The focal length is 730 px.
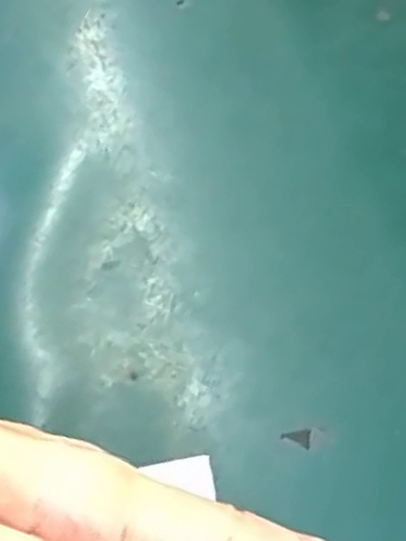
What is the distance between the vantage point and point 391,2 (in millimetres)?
486

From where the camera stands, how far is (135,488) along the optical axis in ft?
0.685

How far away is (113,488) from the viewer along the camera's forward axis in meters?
0.207

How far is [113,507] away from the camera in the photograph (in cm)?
20.5

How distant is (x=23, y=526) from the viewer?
20.2 centimetres
